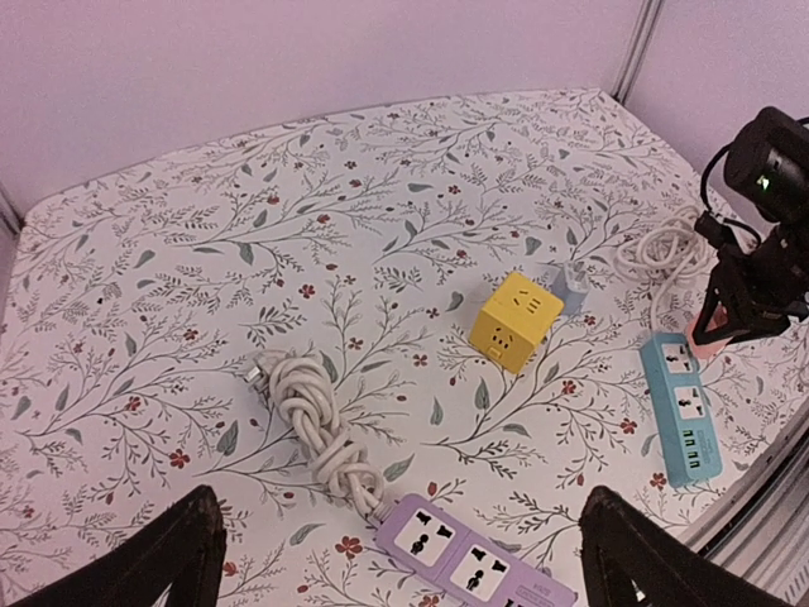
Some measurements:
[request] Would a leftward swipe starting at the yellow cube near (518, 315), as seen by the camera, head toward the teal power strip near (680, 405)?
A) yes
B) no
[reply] B) no
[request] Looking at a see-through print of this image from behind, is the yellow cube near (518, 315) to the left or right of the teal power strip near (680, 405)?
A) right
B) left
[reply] A) right
